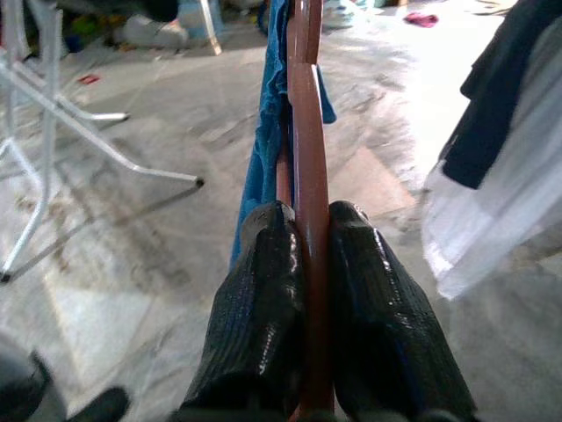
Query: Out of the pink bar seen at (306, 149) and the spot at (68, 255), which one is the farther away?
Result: the spot at (68, 255)
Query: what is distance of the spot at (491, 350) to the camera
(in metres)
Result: 0.782 metres
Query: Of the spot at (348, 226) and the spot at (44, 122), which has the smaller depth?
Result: the spot at (348, 226)
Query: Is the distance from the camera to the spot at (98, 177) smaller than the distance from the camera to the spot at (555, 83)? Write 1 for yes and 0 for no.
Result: 0
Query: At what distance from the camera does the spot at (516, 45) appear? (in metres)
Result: 0.541 metres
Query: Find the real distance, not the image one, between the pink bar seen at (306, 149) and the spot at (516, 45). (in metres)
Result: 0.619 metres
